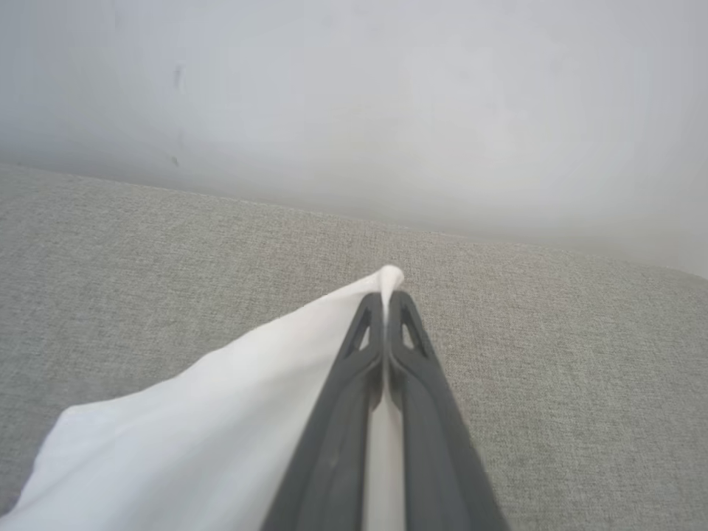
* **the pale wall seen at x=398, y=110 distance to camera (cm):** 28.8
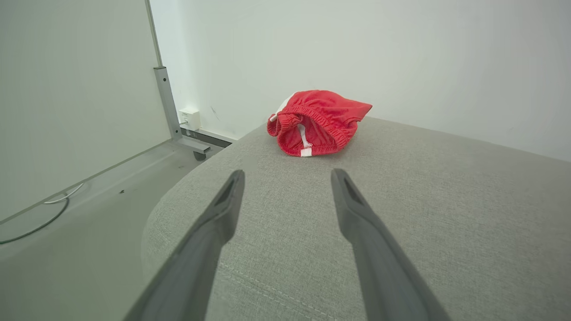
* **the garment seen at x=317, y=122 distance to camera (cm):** 31.8
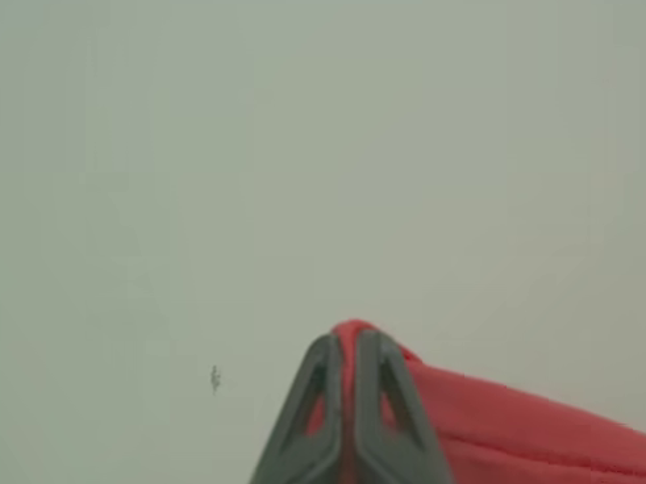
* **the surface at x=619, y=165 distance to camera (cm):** 53.4
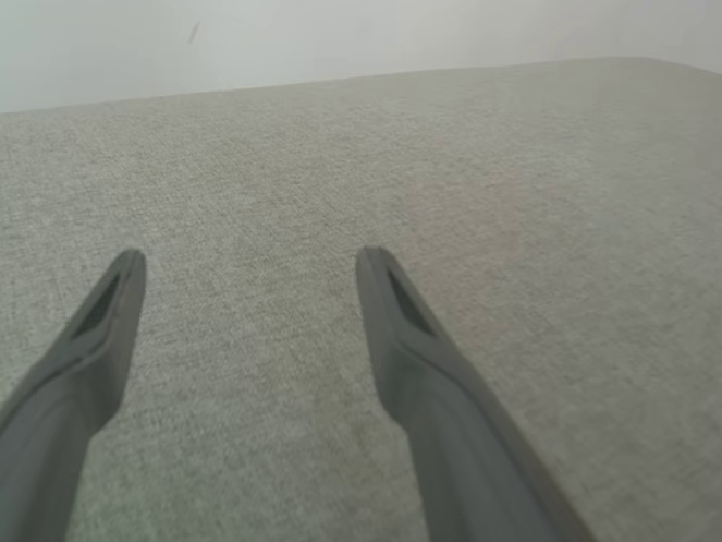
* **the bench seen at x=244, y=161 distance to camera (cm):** 19.9
